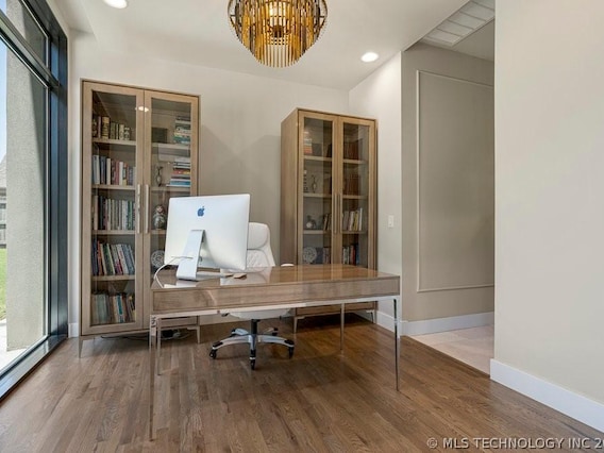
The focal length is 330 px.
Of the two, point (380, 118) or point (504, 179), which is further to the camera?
point (380, 118)

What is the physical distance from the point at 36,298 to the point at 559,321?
11.8ft

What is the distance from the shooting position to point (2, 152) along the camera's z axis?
78.6 inches

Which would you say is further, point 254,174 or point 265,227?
point 254,174

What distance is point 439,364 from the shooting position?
2450 millimetres

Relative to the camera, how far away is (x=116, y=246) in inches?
105

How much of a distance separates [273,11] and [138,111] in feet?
5.09

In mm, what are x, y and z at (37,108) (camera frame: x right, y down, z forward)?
(-2094, -931, 2493)

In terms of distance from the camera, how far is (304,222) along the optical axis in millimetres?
3324

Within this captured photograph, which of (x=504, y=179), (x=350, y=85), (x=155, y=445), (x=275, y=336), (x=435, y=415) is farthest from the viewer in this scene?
(x=350, y=85)

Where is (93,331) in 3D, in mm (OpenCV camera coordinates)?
(-1649, 825, 2500)

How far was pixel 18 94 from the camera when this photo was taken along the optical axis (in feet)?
7.29

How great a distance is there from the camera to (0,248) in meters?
1.98

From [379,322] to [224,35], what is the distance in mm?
3063

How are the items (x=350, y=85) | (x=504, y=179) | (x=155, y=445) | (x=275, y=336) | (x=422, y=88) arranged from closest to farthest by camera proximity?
(x=155, y=445), (x=504, y=179), (x=275, y=336), (x=422, y=88), (x=350, y=85)

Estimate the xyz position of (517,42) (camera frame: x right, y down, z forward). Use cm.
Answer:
(134, -115, 209)

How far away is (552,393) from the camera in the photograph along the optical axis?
187cm

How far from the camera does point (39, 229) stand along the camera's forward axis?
254cm

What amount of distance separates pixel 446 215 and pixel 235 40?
2.57m

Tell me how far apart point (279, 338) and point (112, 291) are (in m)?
1.45

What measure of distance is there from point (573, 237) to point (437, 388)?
1156 mm

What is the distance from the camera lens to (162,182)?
9.12 feet

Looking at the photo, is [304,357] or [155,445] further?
[304,357]
